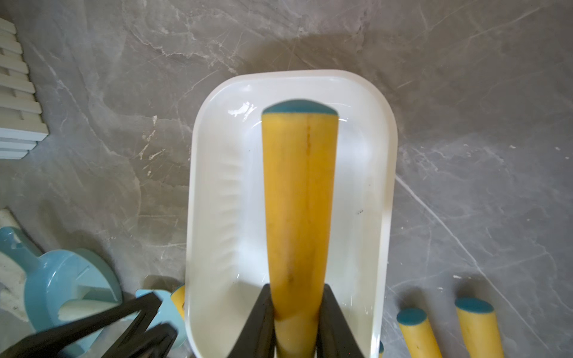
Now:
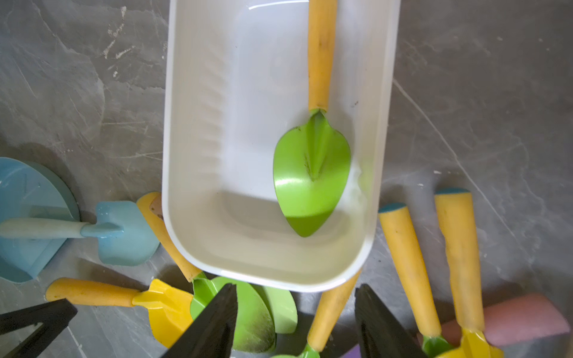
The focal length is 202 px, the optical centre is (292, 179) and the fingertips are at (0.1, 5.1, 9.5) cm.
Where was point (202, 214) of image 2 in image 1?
[218, 310]
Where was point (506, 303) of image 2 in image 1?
out of view
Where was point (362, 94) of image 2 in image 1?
[366, 204]
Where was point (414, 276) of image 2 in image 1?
out of view
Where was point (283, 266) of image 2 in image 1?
out of view
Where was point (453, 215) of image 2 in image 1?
[477, 335]
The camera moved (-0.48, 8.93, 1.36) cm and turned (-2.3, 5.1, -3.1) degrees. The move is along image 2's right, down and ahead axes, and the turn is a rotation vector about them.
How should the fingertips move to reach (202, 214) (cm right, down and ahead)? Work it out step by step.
Same point in image 1: (218, 310)
Lens distortion: small, but non-square pixels can throw off triangulation
Estimated depth ~ 19.5 cm
Right of the camera ~ -8.7 cm
Down from the camera ~ 3.1 cm
From the fingertips = (right, down, depth) - fingertips = (-8.7, 3.1, 19.5) - (0.1, 5.1, 9.5) = (-8.8, -2.0, 10.0) cm
Would closing now pinch that exact spot? no
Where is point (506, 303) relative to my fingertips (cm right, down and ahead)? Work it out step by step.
Same point in image 1: out of view, so can't triangulate
Estimated depth ~ 17.2 cm
Right of the camera ~ 18.4 cm
Down from the camera ~ 9.9 cm
From the fingertips = (right, down, depth) - fingertips = (18.4, 9.9, 17.2) - (0.1, 5.1, 9.5) = (18.3, 4.8, 7.7) cm
Would closing now pinch that exact spot? no
